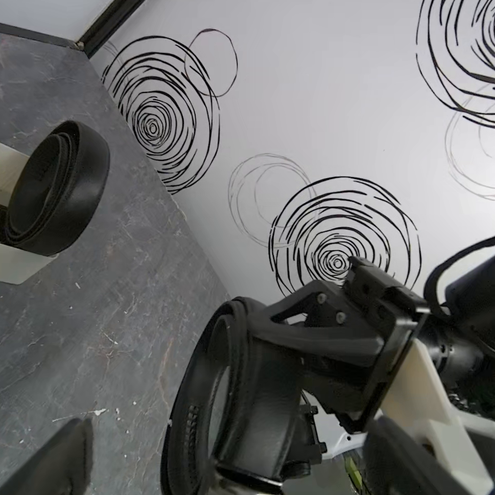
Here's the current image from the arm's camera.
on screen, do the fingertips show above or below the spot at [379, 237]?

below

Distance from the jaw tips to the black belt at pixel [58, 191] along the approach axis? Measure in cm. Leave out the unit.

24.1

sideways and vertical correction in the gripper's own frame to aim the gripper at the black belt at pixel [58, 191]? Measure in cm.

15.9 to the left, then 2.8 down

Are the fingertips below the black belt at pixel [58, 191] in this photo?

yes

